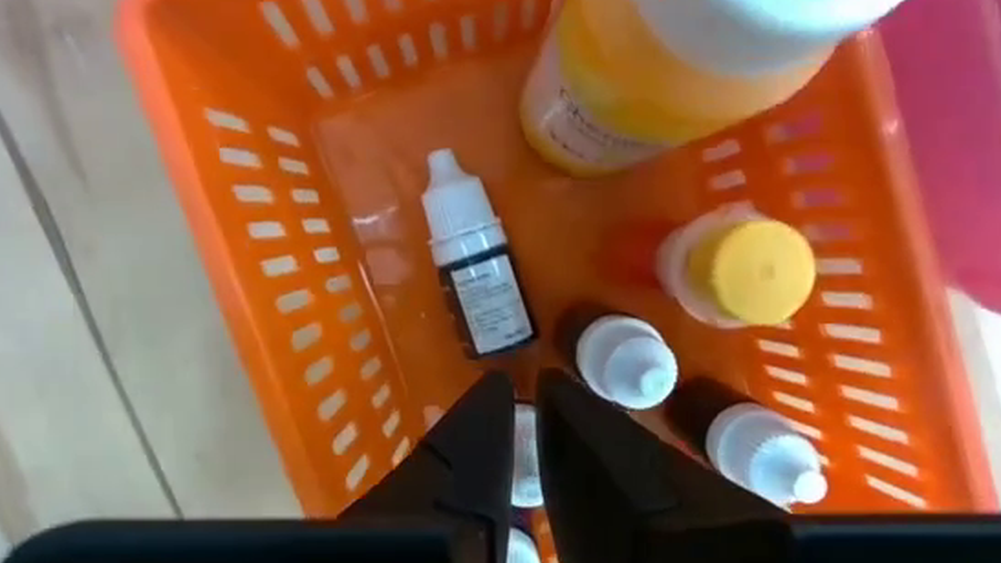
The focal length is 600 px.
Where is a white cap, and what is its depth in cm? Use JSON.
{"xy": [626, 364], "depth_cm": 11.3}
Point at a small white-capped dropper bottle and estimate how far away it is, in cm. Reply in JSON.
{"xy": [469, 238], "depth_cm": 13.1}
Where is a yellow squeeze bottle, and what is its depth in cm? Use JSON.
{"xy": [679, 52], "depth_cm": 6.5}
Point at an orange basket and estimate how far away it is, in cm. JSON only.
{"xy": [313, 75], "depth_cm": 12.8}
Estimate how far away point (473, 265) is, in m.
0.13
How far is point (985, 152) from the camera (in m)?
0.15
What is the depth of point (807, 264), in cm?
8.7
